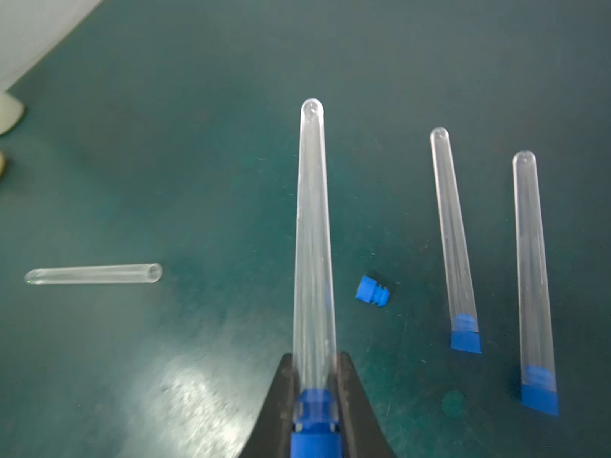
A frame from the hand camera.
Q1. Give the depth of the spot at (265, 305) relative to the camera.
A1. 20.6 centimeters

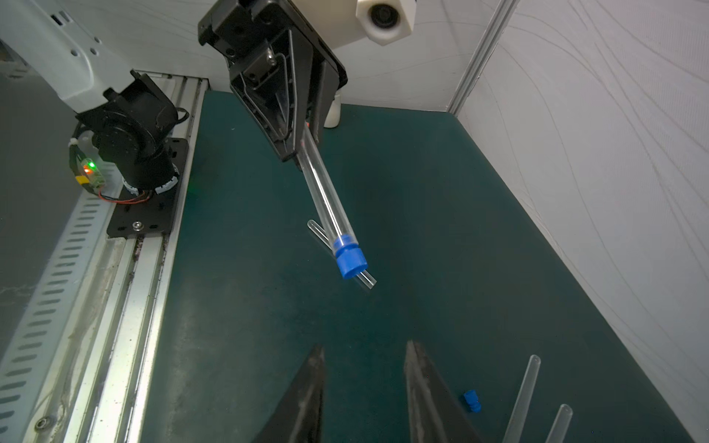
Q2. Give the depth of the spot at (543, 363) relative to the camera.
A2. 39.9 centimeters

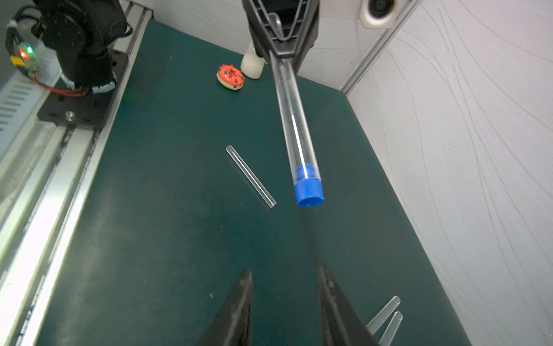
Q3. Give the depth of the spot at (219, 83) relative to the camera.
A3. 51.8 centimeters

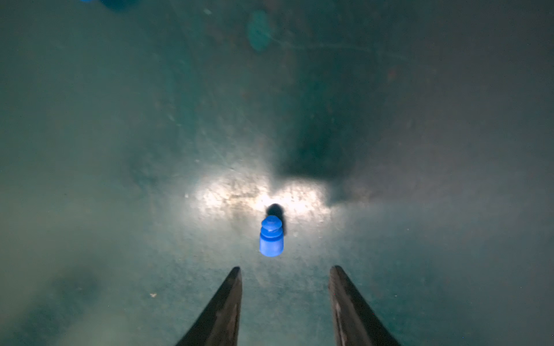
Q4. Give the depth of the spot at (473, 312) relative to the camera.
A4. 13.5 centimeters

